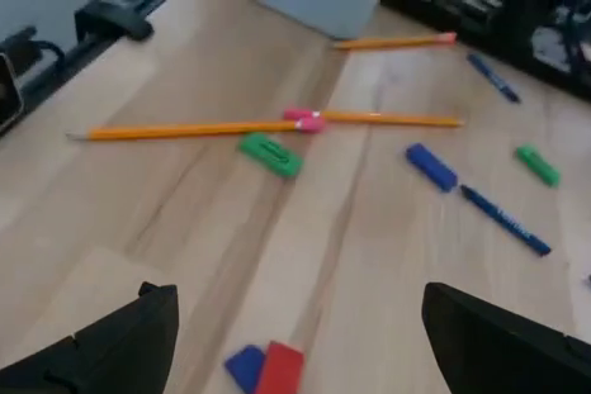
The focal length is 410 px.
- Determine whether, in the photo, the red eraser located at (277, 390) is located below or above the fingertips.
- Below.
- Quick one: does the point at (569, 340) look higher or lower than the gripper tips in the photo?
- Lower.
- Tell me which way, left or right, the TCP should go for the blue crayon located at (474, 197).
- Right.
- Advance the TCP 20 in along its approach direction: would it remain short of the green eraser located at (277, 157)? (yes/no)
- No.
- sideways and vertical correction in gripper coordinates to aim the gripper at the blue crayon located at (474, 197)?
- Right: 6.7 in and down: 1.5 in.
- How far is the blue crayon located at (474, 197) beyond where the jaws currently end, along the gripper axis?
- ~9.3 in.
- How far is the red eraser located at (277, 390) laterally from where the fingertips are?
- Left: 0.1 in.
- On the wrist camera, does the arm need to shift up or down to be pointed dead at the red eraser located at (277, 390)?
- Down.
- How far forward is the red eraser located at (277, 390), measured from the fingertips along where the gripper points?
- ~2.7 in.
